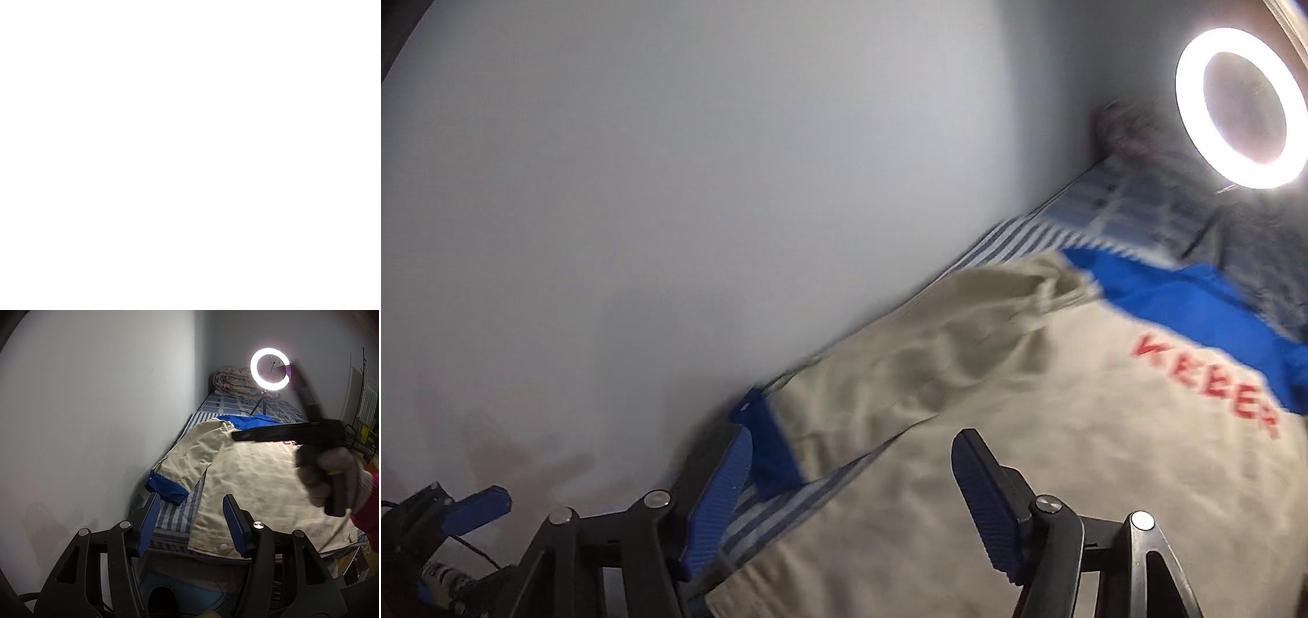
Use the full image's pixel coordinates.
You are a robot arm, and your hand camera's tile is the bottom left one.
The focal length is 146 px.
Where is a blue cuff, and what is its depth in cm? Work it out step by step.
Position in the image: (165, 488)
Edge pixels: (148, 479), (184, 499)
Apparent span = √((184 − 148)² + (499 − 479)²) = 41 px
True span ≈ 10.8 cm
Distance = focal length × true span / apparent span = 146 × 10.8 / 41 = 38.5 cm
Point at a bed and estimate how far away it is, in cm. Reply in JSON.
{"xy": [175, 523], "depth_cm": 30.6}
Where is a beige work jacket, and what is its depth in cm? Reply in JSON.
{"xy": [249, 481], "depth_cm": 41.2}
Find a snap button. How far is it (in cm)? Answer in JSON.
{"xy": [222, 547], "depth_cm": 26.0}
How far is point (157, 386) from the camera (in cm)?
38.5
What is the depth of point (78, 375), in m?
0.139
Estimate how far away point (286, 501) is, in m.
0.335
